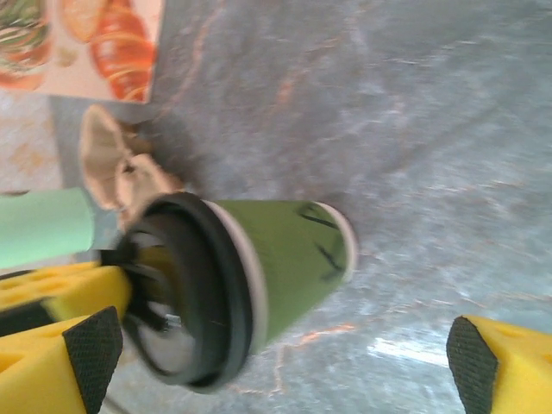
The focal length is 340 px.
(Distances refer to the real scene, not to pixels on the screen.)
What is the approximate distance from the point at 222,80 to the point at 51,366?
0.831ft

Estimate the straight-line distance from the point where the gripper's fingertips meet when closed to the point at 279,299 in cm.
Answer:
4.5

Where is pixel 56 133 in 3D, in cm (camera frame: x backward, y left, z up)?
(-59.7, 39.8, 12.7)

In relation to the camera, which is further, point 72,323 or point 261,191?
point 261,191

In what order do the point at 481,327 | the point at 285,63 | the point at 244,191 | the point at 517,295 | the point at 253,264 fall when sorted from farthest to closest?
the point at 244,191 > the point at 285,63 > the point at 517,295 > the point at 253,264 > the point at 481,327

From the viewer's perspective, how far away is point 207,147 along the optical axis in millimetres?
305

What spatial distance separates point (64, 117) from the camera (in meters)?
0.558

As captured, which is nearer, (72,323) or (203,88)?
(72,323)

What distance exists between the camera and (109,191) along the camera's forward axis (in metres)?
0.381

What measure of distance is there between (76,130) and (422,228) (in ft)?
1.777

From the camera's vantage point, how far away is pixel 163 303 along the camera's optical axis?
143mm

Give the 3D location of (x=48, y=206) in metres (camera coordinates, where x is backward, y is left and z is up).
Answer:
(-0.487, 0.337, -0.004)

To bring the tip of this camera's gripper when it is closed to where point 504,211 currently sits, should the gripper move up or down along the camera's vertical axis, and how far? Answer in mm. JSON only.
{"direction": "up", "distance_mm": 32}

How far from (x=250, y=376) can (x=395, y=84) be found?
26.6 centimetres

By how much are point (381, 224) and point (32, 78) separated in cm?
30.6

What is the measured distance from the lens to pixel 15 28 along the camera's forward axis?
0.259 meters

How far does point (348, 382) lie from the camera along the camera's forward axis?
23.0cm

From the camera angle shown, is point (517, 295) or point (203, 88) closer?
point (517, 295)

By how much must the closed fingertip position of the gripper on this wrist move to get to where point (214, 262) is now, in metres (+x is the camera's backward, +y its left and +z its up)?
(-0.033, 0.025, 0.013)

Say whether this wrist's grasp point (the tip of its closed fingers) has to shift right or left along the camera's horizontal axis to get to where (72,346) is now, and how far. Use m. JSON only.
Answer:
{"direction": "left", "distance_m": 0.047}

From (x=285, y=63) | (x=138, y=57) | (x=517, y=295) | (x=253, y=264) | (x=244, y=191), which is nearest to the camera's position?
(x=253, y=264)

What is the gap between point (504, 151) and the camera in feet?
0.508

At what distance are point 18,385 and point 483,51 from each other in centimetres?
20.1

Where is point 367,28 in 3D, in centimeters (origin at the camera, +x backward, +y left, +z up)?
(-19.2, -5.1, 10.1)

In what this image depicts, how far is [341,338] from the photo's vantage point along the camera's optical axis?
0.753 feet

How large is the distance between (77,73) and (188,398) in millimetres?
361

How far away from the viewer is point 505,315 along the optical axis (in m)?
0.162
